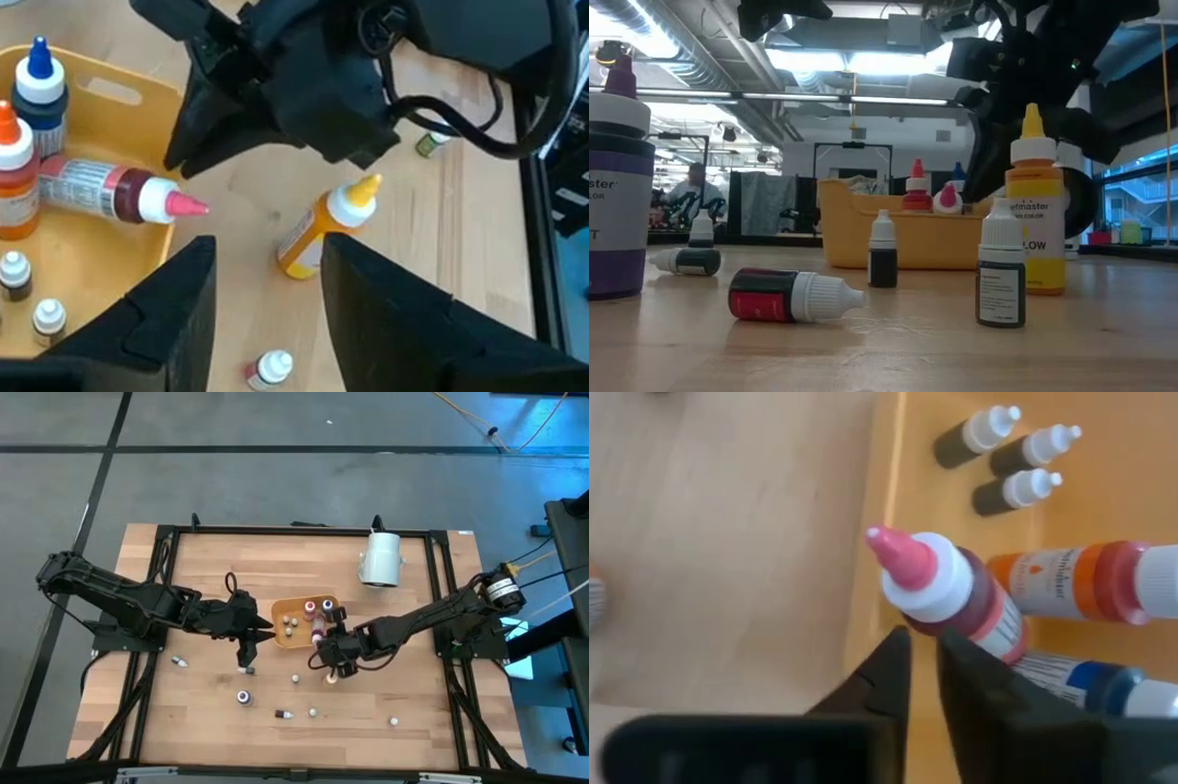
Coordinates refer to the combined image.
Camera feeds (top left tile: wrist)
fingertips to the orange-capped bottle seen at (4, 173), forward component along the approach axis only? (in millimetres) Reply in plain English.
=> The gripper's remaining advance to be level with the orange-capped bottle seen at (4, 173) is 163 mm.
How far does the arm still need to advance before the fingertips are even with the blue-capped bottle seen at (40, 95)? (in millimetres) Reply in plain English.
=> Moving straight along its axis, the tool tip reaches the level of the blue-capped bottle seen at (40, 95) after 195 mm.
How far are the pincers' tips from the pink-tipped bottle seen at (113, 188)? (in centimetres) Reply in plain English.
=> The distance from the fingertips to the pink-tipped bottle seen at (113, 188) is 22.1 cm.
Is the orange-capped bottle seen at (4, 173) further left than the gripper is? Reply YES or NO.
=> YES
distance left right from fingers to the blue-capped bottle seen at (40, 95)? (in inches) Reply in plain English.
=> Laterally, the blue-capped bottle seen at (40, 95) lies away from the gripper tips by 4.5 in to the left.
